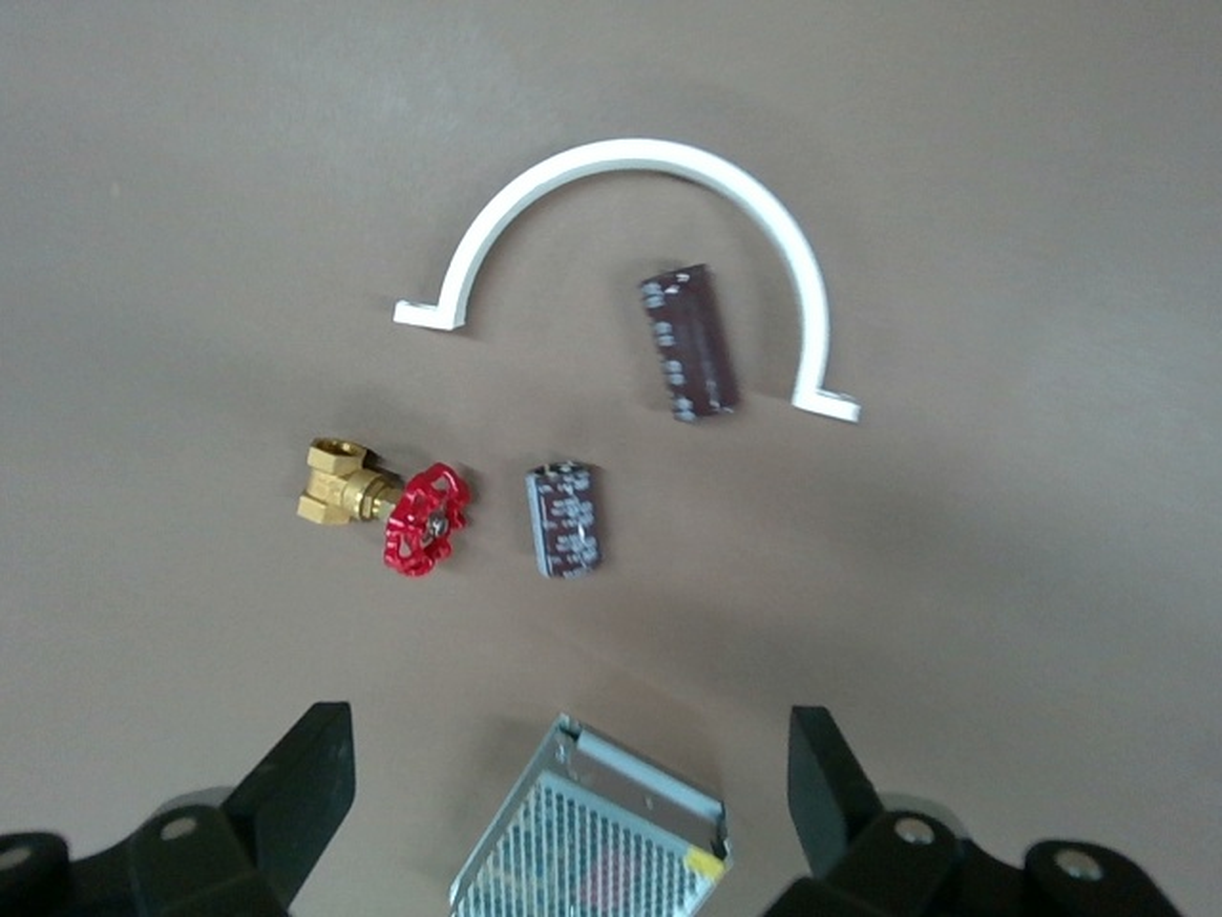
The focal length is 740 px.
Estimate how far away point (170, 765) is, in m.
0.396
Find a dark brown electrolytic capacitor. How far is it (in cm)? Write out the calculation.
Position in the image: (680, 306)
Endpoints: (672, 271), (708, 415)
Size in pixels = sqrt((708 - 672)**2 + (415 - 271)**2) = 148 px
True size ~ 6.0 cm
Depth = focal length * true size / size in pixels = 740 * 6.0 / 148 = 30.0 cm
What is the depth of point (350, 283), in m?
0.331
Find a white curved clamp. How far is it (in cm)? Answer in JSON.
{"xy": [669, 157], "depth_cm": 29.2}
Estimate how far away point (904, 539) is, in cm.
34.4
